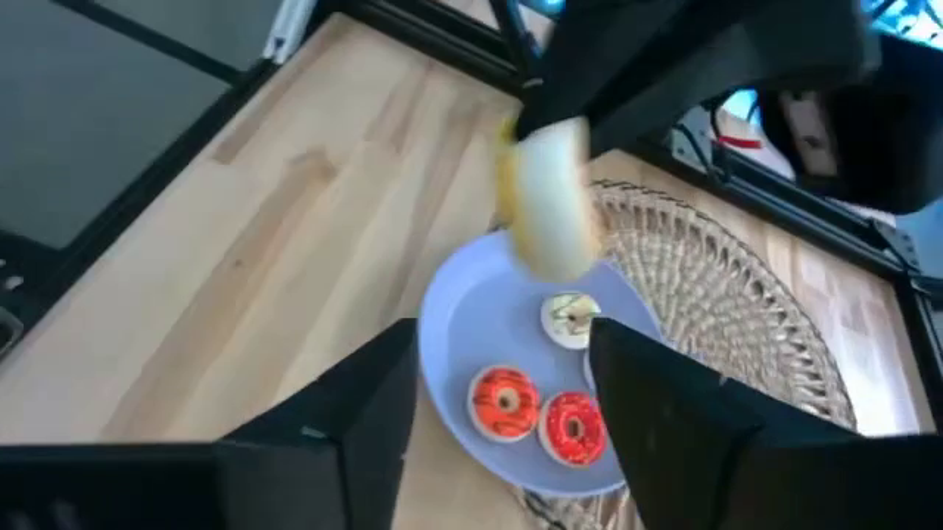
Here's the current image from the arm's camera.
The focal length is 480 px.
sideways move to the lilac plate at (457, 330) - 20 millimeters left
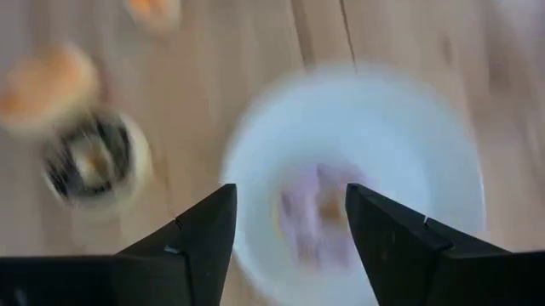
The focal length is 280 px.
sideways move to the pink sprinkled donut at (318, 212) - 28 millimeters right
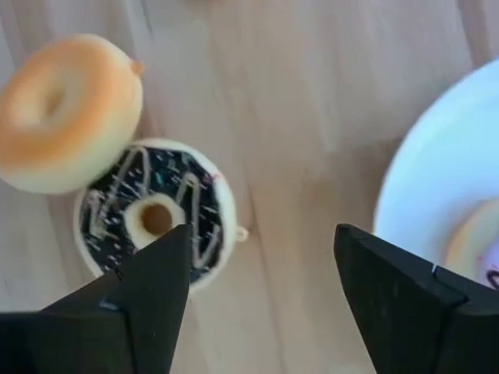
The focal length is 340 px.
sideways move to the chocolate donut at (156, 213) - 52 millimeters left
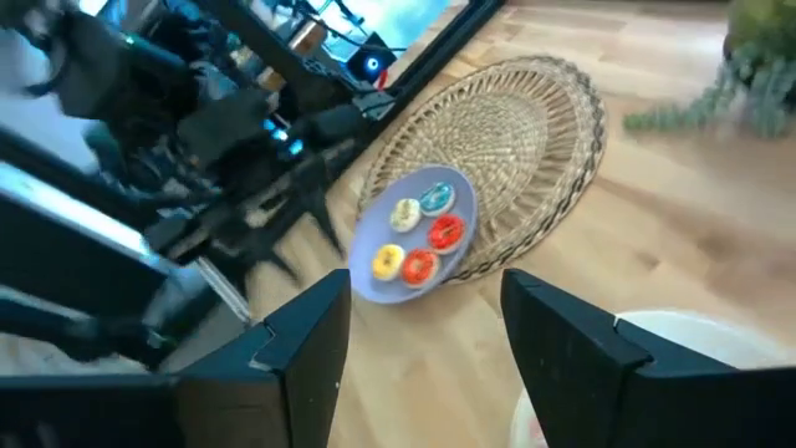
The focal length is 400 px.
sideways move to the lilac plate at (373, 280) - 41 millimeters left
